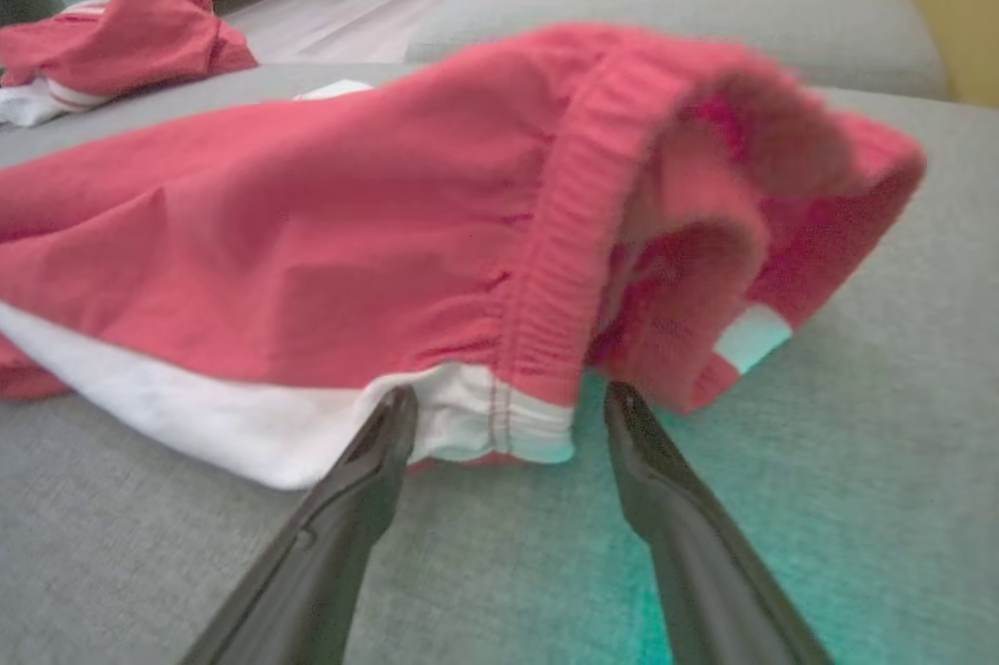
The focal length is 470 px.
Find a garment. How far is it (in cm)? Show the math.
Pixel: (129, 41)
Edge pixels: (3, 75), (217, 17)
Apparent size = √((217 - 3)² + (75 - 17)²) = 222 px
True size ≈ 16.6 cm
Depth = focal length · true size / apparent size = 470 · 16.6 / 222 = 35.1 cm
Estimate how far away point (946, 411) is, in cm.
11.5
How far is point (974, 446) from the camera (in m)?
0.109
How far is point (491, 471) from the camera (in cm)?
11.8
